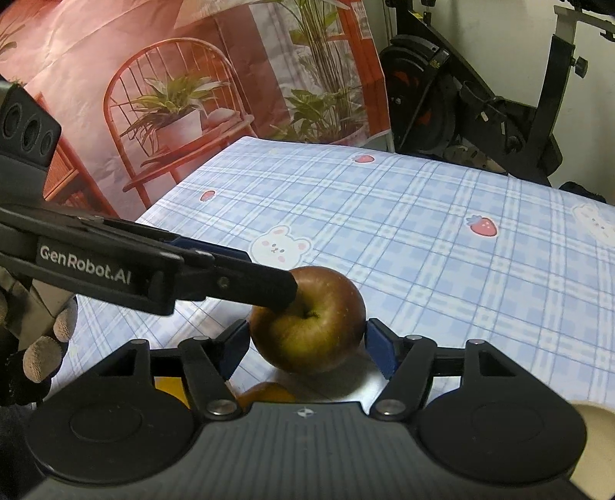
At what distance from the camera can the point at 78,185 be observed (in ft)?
2.13

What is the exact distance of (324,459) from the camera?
0.135 ft

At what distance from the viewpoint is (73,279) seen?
0.259ft

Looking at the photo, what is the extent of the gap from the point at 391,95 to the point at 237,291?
3.746 ft

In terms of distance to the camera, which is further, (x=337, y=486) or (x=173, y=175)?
(x=173, y=175)

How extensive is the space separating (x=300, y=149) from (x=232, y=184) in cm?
11.1

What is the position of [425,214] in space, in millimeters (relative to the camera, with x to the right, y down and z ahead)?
(105, -37, 237)

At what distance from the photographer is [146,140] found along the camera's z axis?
2.279ft

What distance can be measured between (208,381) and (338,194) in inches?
10.02

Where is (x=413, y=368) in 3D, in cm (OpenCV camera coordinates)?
(3.1, 3.2, 7.4)

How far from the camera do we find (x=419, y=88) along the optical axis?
0.83 metres

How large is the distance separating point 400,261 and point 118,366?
0.635 ft

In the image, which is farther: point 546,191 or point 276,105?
point 276,105

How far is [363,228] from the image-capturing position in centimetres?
24.8

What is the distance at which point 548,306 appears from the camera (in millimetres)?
141

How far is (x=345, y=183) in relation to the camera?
305 mm

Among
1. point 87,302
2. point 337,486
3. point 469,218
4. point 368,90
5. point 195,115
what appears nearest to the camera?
point 337,486

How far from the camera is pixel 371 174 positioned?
0.998 ft

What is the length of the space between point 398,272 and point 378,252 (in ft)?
0.09

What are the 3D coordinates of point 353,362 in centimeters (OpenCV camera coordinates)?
(2.9, 6.5, 16.8)

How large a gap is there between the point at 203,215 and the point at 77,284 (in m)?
0.28

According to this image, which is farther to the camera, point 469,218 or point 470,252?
point 469,218

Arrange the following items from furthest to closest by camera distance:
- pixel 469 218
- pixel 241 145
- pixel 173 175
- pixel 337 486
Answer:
pixel 173 175
pixel 241 145
pixel 469 218
pixel 337 486
